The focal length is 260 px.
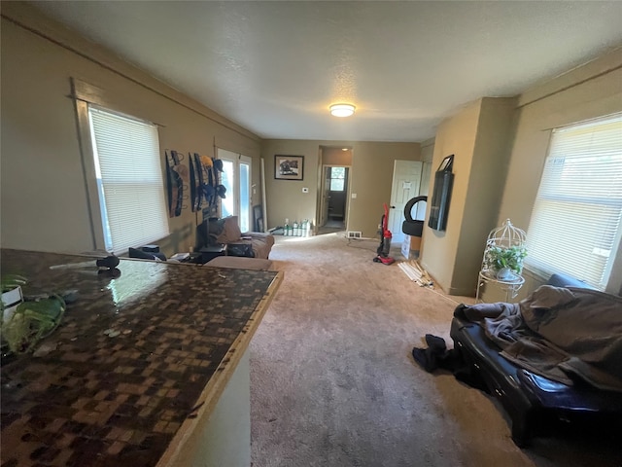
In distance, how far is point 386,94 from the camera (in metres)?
2.86

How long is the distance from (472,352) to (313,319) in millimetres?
1429

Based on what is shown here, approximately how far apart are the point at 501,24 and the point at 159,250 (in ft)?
11.2

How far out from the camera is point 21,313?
724 mm

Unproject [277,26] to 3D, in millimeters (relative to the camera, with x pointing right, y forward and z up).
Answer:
(-214, 1688, 1320)

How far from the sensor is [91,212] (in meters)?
2.13

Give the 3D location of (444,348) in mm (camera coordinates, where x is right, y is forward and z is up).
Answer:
(1104, 2182, -951)

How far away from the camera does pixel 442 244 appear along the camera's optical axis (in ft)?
12.4

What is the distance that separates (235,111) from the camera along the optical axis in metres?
3.95

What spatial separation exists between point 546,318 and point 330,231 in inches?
227

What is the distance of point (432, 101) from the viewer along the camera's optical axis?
305cm

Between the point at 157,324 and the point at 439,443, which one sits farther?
the point at 439,443

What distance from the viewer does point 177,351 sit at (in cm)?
69

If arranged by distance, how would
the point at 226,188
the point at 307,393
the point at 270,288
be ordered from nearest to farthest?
the point at 270,288, the point at 307,393, the point at 226,188

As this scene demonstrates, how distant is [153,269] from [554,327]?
249cm

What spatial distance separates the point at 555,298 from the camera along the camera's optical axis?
186 cm

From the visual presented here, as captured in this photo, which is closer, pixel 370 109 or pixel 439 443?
pixel 439 443

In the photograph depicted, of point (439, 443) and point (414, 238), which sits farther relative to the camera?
point (414, 238)

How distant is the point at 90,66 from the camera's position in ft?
6.71

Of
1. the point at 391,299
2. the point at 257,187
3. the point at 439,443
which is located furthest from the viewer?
the point at 257,187

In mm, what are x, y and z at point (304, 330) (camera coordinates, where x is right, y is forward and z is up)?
(-61, 2551, -934)

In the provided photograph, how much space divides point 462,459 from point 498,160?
2.96 metres

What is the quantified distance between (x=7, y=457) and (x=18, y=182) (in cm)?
191
